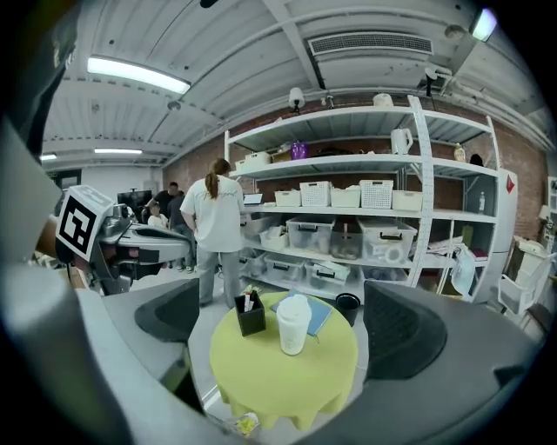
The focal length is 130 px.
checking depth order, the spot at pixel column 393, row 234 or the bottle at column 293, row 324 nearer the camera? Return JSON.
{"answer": "bottle at column 293, row 324"}

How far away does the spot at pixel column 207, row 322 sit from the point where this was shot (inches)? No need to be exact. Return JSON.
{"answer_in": 40}

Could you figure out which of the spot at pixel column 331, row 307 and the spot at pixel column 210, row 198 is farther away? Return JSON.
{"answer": "spot at pixel column 210, row 198"}

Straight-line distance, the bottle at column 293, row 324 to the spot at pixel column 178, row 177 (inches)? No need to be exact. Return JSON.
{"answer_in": 176}

